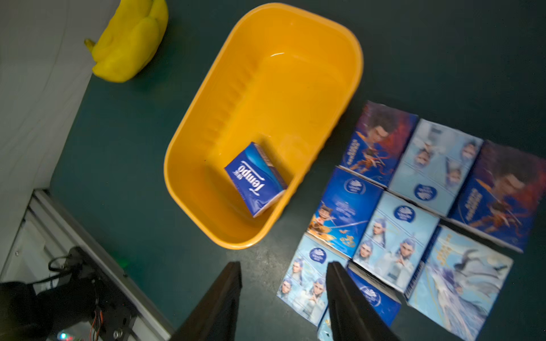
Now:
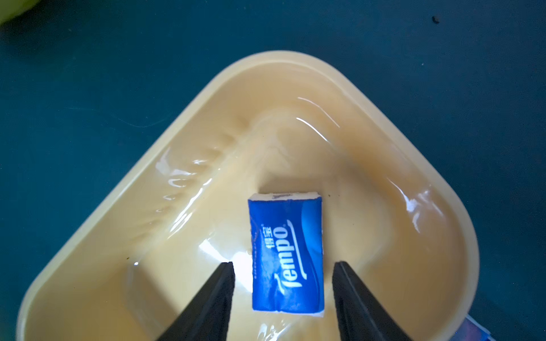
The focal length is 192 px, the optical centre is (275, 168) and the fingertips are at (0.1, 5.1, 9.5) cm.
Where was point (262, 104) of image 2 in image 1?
[261, 49]
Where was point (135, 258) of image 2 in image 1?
[208, 161]
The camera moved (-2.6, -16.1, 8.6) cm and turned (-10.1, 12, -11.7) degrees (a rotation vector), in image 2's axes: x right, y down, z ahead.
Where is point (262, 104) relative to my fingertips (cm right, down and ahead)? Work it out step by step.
In image 1: (261, 49)
Lens distortion: small, but non-square pixels can throw off triangulation
Depth by eye: about 14.7 cm
Right of the camera: about -1.0 cm
Down from the camera: about -4.6 cm
From the fingertips = (right, down, depth) - fingertips = (-1.0, -4.6, 14.7) - (0.1, 5.1, 9.5) = (-1.1, -9.7, 5.2) cm
Would closing now pinch that exact spot? no
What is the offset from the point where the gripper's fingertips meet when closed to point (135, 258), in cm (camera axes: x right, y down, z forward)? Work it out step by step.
In image 1: (208, 161)
Lens distortion: small
Without the rotation = (208, 161) rotated by (10.1, -12, 11.7) degrees = (163, 104)
Disparity in y = 104 - 258 = -154 px
Pixels from centre = 104 - 168 = -64 px
Depth = (focal length * move down - pixels from centre * move ahead) / disparity = (192 * (-16.1) - (-64) * 8.6) / (-154) = (-3091.2 - (-550.4)) / (-154) = -2540.8 / (-154) = 16.5 cm
Right of the camera: about -12.1 cm
Down from the camera: about 7.2 cm
From the fingertips = (right, down, depth) - fingertips = (-12.1, 7.2, 16.5) - (0.1, 5.1, 9.5) = (-12.2, 2.1, 7.0) cm
Would closing now pinch that exact spot? no
